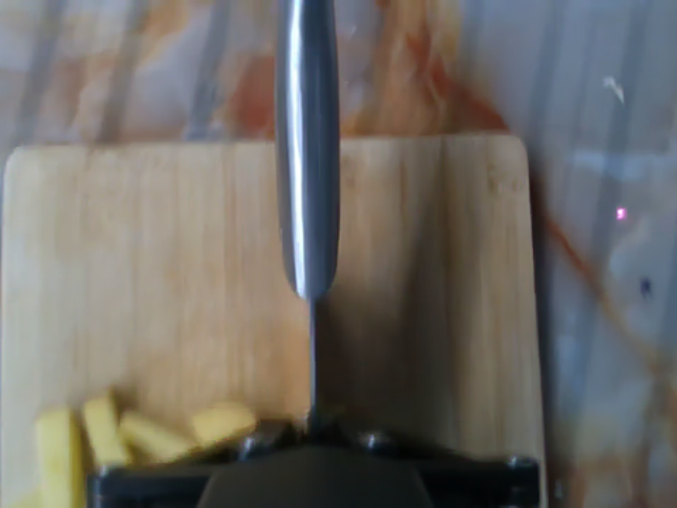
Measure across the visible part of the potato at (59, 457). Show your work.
Real size ≈ 1.8 cm
Edge pixels: (38, 459), (80, 457)
Apparent size = √((80 − 38)² + (459 − 457)²) = 42 px
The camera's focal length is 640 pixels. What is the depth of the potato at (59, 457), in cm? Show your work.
Depth = focal length × real size / apparent size = 640 × 1.8 / 42 = 27.4 cm
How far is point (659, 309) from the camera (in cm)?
30.5
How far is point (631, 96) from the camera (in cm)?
31.1
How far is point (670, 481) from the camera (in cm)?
30.0
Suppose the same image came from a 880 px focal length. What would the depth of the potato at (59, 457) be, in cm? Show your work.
Depth = focal length × real size / apparent size = 880 × 1.8 / 42 = 37.7 cm
